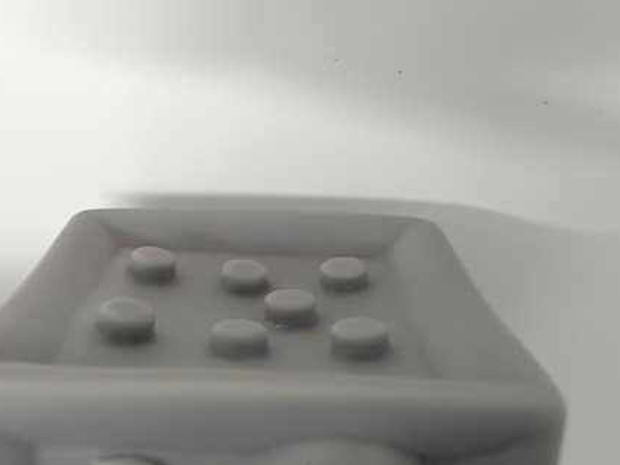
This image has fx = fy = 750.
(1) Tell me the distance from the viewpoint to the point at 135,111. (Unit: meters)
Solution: 0.117
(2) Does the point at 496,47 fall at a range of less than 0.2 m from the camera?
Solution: yes
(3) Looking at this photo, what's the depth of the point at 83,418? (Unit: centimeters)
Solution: 6.7
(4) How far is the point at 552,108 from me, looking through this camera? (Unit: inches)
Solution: 4.7
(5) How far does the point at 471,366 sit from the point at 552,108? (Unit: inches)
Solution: 2.3
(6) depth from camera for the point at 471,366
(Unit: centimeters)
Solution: 7.6
